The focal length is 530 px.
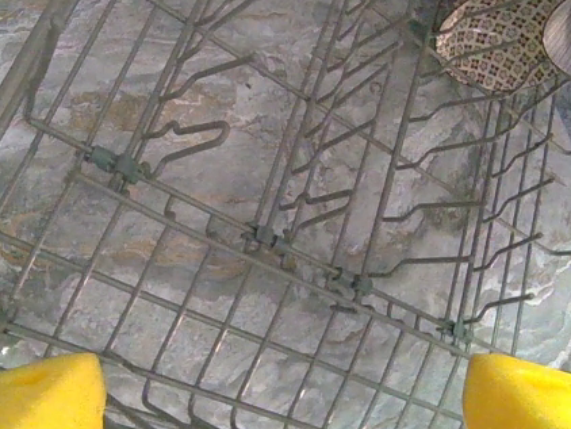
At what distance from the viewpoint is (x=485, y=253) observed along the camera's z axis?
50.4 cm

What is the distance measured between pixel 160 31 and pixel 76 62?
2.58 inches

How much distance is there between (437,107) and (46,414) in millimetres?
478

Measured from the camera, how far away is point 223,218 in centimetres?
37.3

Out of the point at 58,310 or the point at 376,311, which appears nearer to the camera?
the point at 58,310

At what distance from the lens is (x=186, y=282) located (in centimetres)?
36.0

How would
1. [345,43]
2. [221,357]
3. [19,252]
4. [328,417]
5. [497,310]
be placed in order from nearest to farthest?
[19,252]
[221,357]
[328,417]
[345,43]
[497,310]

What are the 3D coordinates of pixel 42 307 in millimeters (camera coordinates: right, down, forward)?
(-144, 55, 315)

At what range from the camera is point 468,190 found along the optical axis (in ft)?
1.667

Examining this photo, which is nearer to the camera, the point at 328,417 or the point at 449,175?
the point at 328,417

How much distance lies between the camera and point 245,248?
386mm

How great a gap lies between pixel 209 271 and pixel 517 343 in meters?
0.321

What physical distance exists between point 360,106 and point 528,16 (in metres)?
0.154

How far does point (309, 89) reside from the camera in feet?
1.411

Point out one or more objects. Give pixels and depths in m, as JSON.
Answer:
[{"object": "dish rack", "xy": [241, 196], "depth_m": 0.389}, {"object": "patterned bowl", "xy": [494, 33], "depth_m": 0.454}]

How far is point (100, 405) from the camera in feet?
0.310

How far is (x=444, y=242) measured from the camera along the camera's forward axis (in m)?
0.484

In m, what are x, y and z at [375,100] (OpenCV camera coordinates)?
(0.079, -0.100, 0.464)
